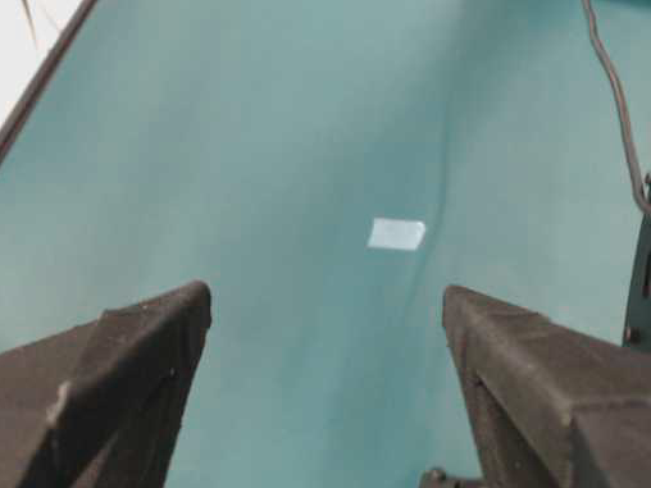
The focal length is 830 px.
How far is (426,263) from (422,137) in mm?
86

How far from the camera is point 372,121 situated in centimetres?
48.7

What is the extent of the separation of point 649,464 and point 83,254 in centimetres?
38.6

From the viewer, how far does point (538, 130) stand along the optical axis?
48.7cm

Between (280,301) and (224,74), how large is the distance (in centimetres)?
16.2

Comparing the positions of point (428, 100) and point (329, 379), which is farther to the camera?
point (428, 100)

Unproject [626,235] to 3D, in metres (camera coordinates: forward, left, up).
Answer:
(0.445, -0.161, 0.005)

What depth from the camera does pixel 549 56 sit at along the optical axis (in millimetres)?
521

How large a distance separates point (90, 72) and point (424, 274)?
237 mm

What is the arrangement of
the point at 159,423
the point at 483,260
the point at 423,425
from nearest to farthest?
the point at 159,423, the point at 423,425, the point at 483,260

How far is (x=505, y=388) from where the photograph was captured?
0.367ft

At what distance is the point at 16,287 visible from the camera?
41.7 centimetres

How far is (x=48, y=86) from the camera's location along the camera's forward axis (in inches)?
19.52

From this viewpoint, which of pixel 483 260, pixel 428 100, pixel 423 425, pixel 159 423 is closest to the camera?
pixel 159 423

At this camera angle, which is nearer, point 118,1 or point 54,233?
point 54,233

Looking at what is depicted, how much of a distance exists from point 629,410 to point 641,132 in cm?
43.7

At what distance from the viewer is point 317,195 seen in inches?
17.91

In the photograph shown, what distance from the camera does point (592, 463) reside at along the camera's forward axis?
0.080 m

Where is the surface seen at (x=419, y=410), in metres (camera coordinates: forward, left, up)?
(0.384, -0.044, -0.078)

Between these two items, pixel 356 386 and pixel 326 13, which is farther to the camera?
pixel 326 13

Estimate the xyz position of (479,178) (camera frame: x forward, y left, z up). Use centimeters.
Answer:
(46.5, -8.6, 3.6)

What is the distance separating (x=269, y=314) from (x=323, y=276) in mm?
35

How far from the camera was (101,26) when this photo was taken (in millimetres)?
525
